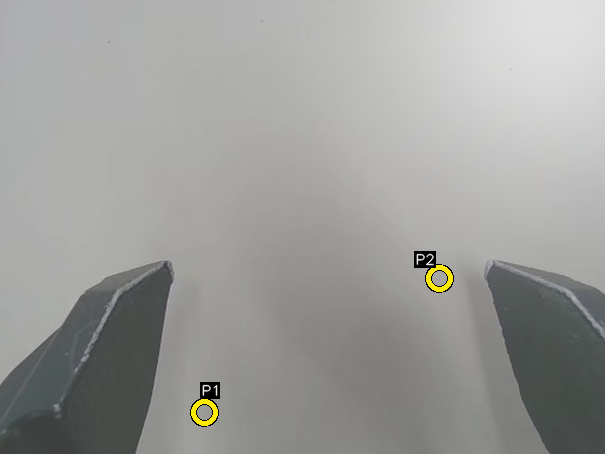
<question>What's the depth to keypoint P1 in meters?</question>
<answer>0.098m.</answer>
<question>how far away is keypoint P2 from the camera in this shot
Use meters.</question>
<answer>0.111m.</answer>
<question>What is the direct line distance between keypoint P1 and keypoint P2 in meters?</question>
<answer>0.062m.</answer>
